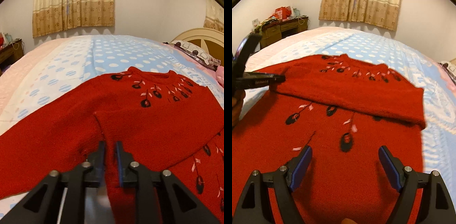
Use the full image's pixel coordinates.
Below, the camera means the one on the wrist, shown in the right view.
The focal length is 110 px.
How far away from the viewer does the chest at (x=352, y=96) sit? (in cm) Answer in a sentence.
The camera is 20.2 cm from the chest at (x=352, y=96).
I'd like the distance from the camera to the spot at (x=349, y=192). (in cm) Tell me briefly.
Around 9.7 cm.
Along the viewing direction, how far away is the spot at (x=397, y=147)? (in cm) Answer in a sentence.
That's 14.5 cm.
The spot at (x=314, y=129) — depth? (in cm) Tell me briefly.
15.5 cm from the camera.
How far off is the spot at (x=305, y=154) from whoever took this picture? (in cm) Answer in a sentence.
Its depth is about 9.1 cm.
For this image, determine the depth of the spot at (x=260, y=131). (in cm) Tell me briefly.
About 13.9 cm from the camera.
